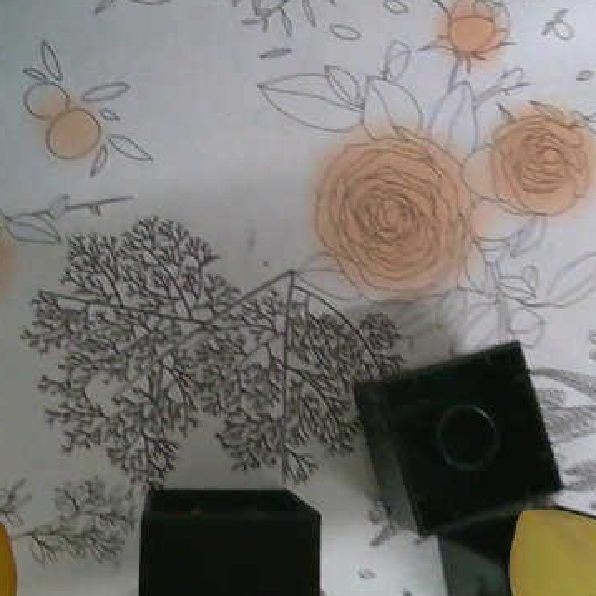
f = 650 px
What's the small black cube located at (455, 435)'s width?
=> 1.4 in
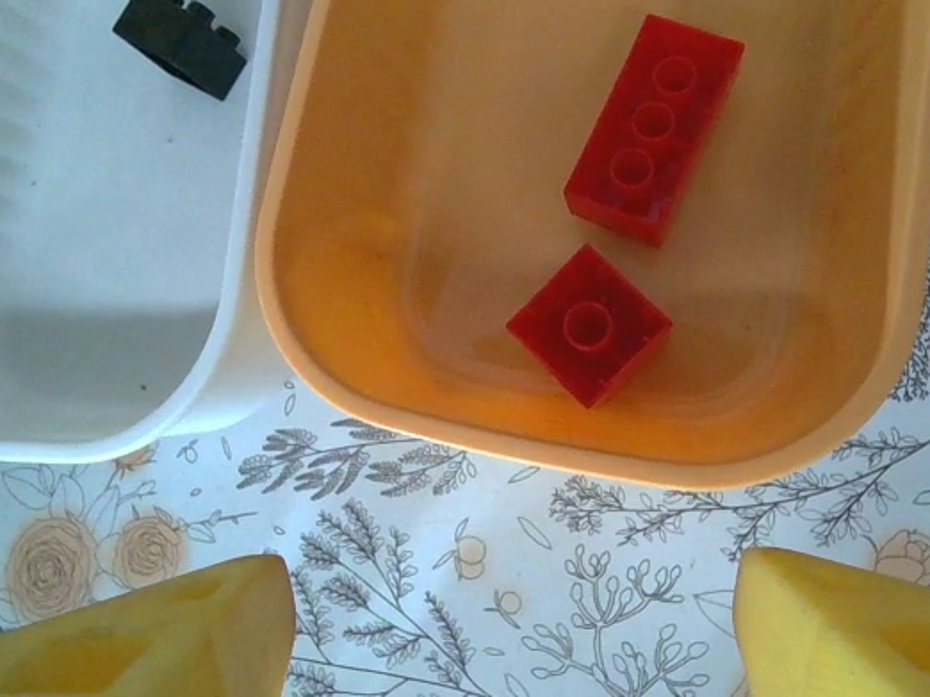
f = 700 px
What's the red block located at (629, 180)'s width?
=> 1.3 in
